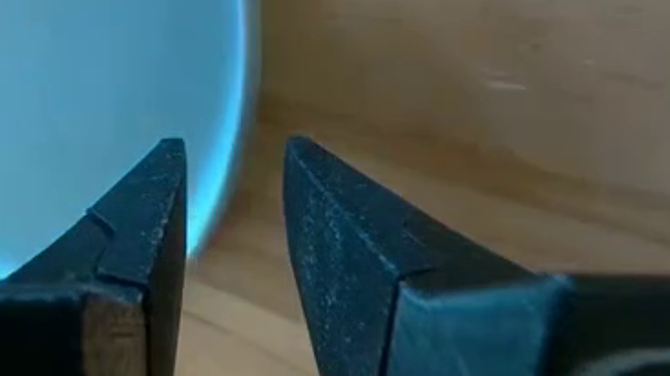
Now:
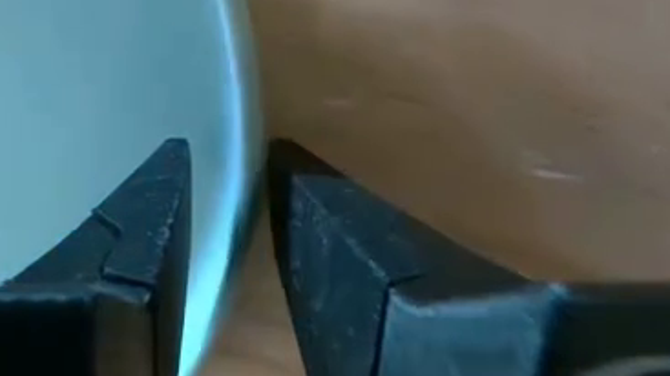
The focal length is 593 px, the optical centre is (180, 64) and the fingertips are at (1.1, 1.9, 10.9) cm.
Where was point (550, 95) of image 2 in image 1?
[507, 17]
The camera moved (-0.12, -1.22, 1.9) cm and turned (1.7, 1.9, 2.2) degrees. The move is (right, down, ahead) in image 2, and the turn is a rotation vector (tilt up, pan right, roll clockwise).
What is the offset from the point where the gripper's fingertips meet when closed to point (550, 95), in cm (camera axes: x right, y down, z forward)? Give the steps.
In image 1: (507, 17)
Lens distortion: small
With the camera's turn undone = (507, 17) rotated by (-1.7, -1.9, -2.2) degrees = (479, 23)
Shift in y = 23 - 95 = -72 px
Pixels from centre = 23 - 64 = -41 px
Depth = (focal length * move down - pixels from centre * move ahead) / shift = (593 * (-1.22) - (-41) * 1.9) / (-72) = (-723.46 - (-77.9)) / (-72) = -645.56 / (-72) = 9.0 cm
Right of the camera = (x - centre x) * depth / focal length = (550 - 180) * 9.0 / 593 = 5.6 cm
Down from the camera = (y - centre y) * depth / focal length = (95 - 64) * 9.0 / 593 = 0.5 cm
Offset = (right, down, depth) - fingertips = (5.6, 0.5, 9.0) - (1.1, 1.9, 10.9) = (4.5, -1.4, -1.9) cm
Would closing now pinch that exact spot? no
